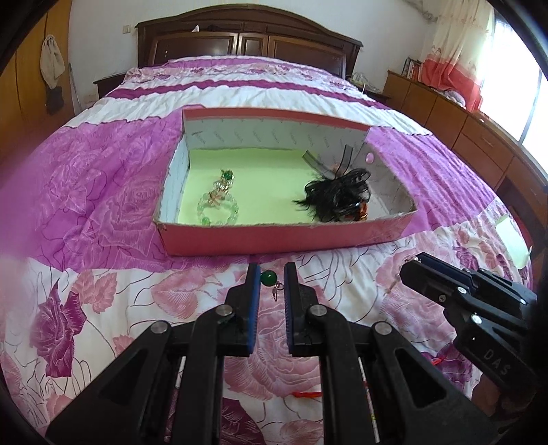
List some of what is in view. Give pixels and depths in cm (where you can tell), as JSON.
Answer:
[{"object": "clear bead bracelet", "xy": [218, 207]}, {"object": "bed", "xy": [102, 205], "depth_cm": 20.5}]

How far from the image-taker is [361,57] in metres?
1.52

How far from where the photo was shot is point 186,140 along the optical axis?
0.844ft

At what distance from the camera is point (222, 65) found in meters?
1.05

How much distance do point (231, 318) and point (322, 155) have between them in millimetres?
297

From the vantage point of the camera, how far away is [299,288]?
0.308ft

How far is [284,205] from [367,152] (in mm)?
171

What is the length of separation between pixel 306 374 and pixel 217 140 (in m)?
0.29

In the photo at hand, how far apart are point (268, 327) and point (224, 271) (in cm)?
6.2

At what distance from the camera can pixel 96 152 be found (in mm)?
278

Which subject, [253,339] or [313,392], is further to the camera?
[313,392]

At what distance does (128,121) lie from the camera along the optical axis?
38.5 centimetres

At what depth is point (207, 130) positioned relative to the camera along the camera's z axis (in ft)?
0.83

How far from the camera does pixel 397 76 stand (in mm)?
1550

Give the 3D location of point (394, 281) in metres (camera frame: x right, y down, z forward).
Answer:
(0.133, 0.068, 0.192)

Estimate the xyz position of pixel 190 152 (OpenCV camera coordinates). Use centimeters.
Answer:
(-11.4, -9.4, 27.5)

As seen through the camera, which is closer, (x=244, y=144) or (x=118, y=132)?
(x=244, y=144)
